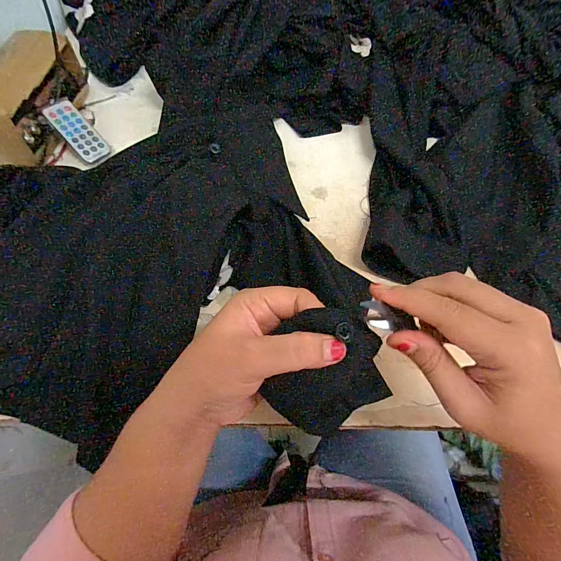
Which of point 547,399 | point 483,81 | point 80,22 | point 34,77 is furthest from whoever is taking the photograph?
point 80,22

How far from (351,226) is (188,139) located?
22.9 cm

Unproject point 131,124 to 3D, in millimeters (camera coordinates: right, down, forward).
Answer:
(-212, -222, 494)

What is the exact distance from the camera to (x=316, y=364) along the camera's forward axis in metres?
0.191

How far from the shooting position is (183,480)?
233 mm

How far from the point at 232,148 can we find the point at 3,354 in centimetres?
31.8

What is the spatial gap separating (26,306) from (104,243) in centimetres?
9.3

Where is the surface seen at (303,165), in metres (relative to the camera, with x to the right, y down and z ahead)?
(0.030, -0.153, 0.461)

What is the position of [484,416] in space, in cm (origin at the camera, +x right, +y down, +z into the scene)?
(10.8, 7.2, 18.4)

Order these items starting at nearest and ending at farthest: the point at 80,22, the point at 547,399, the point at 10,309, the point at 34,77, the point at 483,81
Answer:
1. the point at 547,399
2. the point at 10,309
3. the point at 34,77
4. the point at 483,81
5. the point at 80,22

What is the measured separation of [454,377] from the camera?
0.191 m

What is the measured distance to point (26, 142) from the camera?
42.2 centimetres

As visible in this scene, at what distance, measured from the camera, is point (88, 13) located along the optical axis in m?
0.584

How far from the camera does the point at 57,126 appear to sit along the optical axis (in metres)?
0.441

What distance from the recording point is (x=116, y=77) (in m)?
0.548

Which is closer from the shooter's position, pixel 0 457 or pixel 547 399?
pixel 547 399

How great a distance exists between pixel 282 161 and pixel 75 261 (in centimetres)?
25.7

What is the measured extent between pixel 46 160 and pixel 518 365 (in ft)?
1.783

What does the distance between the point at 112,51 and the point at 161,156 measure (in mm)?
300

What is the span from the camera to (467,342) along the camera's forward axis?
0.178 meters

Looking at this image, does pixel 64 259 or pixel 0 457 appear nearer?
pixel 64 259

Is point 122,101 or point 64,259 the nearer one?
point 64,259

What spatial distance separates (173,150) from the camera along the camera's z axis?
1.381 feet
